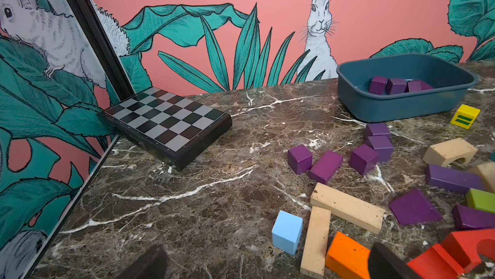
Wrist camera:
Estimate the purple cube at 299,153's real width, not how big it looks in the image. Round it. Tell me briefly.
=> The purple cube at 299,153: about 4 centimetres.
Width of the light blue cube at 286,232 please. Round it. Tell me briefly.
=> 3 centimetres, roughly.
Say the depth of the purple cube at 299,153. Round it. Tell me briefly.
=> The depth is 33 centimetres.
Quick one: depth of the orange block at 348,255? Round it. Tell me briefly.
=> Roughly 21 centimetres from the viewpoint.
